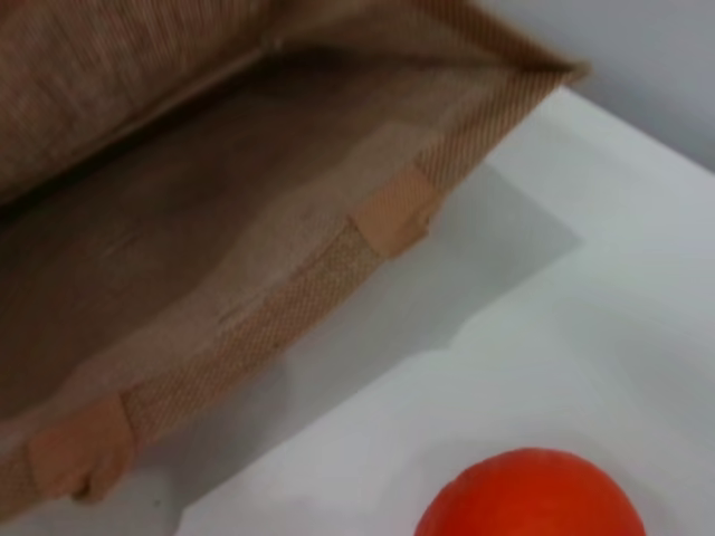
<question>I want to know how far pixel (x=568, y=289) is from pixel (x=287, y=373). Use m.</question>
<answer>Roughly 0.144 m in a straight line.</answer>
<question>What's the camera's distance to pixel (x=544, y=75), in m?</question>
<answer>The camera is 0.285 m from pixel (x=544, y=75).</answer>
<question>Looking at this photo, what's the depth of pixel (x=287, y=373), in m?</question>
<answer>0.317 m from the camera.</answer>
<question>How far is pixel (x=507, y=394) to pixel (x=473, y=327), in m?</question>
<answer>Roughly 0.037 m in a straight line.</answer>
<question>Checking: how far is pixel (x=612, y=402) from pixel (x=544, y=75), in m?</question>
<answer>I get 0.146 m.</answer>
<question>What's the depth of pixel (x=507, y=394) in this frame, in m?</question>
<answer>It's roughly 0.307 m from the lens.</answer>
